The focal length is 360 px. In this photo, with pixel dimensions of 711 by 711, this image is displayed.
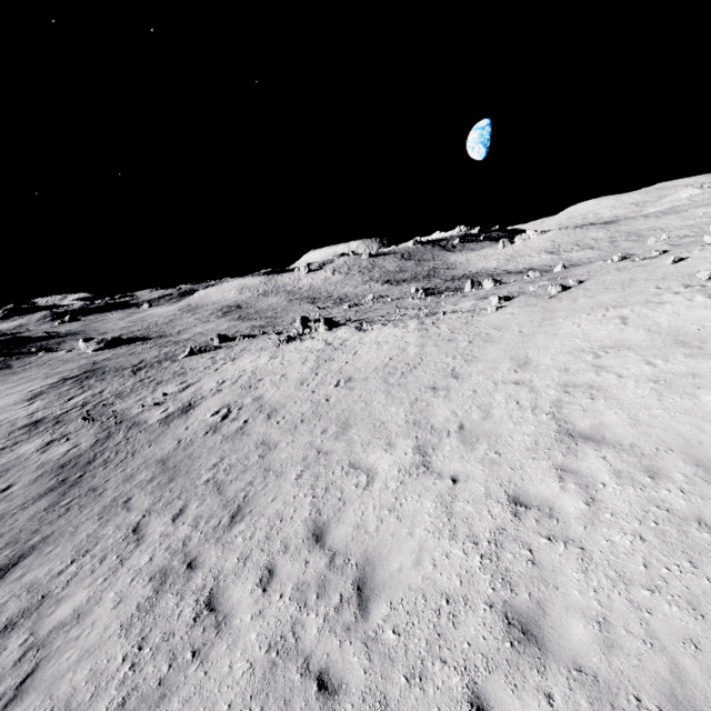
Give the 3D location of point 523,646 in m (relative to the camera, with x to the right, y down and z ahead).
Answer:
(2.09, 3.61, 4.41)

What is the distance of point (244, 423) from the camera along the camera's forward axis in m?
14.3

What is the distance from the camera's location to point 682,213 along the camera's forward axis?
67062mm

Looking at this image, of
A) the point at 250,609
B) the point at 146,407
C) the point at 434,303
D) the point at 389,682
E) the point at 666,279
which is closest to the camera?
the point at 389,682

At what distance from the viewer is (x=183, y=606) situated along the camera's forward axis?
21.5 feet

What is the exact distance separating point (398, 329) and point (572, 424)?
1470 cm

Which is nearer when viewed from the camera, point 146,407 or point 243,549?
point 243,549

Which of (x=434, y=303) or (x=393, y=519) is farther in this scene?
(x=434, y=303)

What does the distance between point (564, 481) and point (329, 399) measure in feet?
29.8

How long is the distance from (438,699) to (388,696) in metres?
0.62

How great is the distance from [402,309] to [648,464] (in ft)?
88.4

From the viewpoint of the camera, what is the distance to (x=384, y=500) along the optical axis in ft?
25.1

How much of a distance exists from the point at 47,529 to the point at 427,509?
1099 centimetres

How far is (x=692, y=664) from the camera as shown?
3.76m

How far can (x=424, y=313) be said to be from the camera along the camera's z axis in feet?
76.6

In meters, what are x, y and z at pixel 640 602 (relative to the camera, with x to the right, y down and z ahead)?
(3.54, 3.07, 4.42)

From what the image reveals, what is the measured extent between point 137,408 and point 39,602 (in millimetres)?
15179

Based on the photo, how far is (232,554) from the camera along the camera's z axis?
24.5 feet

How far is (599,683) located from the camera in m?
3.88

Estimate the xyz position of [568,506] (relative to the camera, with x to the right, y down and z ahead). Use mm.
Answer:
(3598, 2546, 6012)

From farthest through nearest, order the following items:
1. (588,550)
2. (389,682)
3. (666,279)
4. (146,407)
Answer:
(146,407)
(666,279)
(588,550)
(389,682)

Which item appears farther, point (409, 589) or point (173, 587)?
point (173, 587)

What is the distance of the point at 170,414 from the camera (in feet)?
59.4
